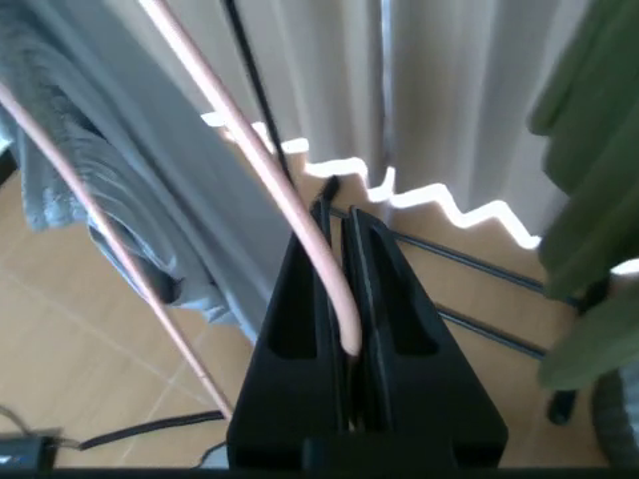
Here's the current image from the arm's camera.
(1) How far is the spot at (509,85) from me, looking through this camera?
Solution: Its depth is about 81.7cm.
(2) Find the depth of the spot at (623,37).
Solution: 44.8cm, roughly.
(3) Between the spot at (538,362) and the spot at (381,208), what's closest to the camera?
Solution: Pretty sure it's the spot at (538,362).
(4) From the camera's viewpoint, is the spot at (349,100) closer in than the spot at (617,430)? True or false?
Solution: false
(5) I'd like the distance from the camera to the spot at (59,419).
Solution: About 117.4cm from the camera.
